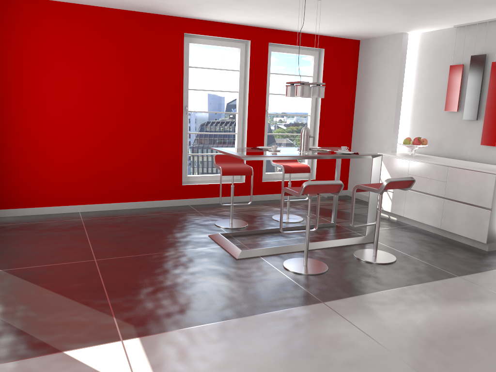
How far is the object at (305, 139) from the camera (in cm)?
466.9
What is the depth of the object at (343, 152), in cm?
462.1
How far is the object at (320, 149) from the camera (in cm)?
476.8
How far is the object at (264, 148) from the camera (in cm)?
478.8
